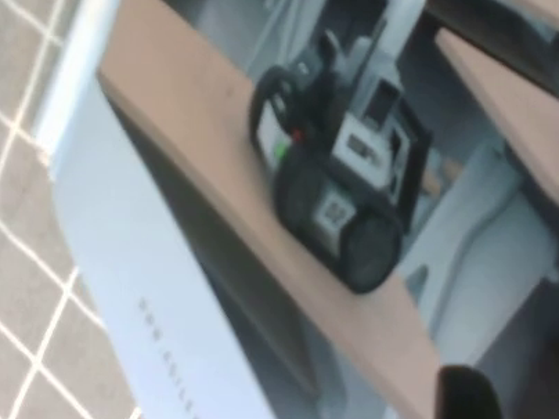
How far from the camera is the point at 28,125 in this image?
315mm

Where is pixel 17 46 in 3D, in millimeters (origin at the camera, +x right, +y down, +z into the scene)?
(-95, -60, 313)

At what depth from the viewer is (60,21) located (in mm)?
298

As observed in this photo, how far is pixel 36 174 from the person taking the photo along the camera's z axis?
317 millimetres

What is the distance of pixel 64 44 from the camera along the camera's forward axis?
28.9cm

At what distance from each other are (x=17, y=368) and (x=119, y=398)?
0.185 feet

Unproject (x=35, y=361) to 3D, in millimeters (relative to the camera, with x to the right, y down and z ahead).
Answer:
(-95, 60, 338)

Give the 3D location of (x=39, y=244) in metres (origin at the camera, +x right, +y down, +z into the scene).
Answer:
(-0.090, 0.013, 0.324)

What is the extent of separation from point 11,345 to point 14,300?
0.065 feet

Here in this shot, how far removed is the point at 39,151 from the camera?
30.6cm

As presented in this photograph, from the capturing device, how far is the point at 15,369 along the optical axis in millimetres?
346

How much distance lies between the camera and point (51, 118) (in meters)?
0.29

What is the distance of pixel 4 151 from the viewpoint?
0.33 m

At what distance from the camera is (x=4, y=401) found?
1.163 ft
